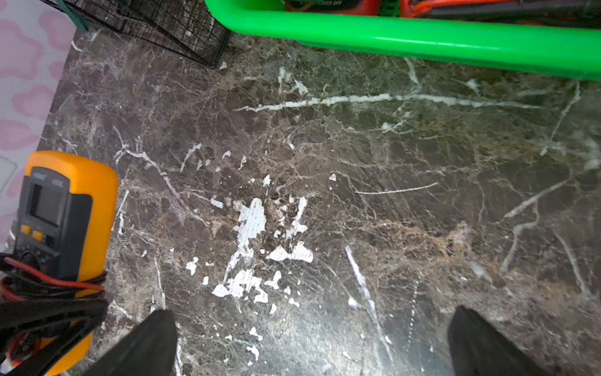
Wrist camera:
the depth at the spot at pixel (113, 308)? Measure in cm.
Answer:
38.7 cm
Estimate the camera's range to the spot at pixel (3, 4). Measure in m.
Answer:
0.462 m
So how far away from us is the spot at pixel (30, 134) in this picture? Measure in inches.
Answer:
21.5 in
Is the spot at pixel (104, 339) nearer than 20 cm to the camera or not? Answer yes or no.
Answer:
No
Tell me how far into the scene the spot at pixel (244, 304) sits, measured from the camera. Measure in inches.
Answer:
11.8 in
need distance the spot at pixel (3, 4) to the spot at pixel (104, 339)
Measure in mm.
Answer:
511 mm
